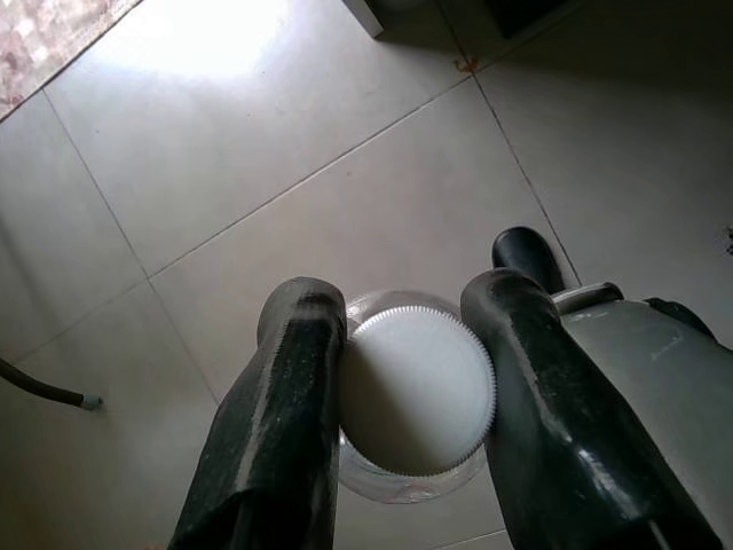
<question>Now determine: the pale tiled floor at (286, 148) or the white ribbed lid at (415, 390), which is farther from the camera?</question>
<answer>The pale tiled floor, it's more distant.</answer>
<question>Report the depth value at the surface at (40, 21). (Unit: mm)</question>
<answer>It's about 721 mm away.</answer>
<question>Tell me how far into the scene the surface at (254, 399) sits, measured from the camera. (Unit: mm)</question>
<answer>Around 60 mm.</answer>
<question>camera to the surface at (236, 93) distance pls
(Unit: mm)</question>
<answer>The depth is 661 mm.</answer>
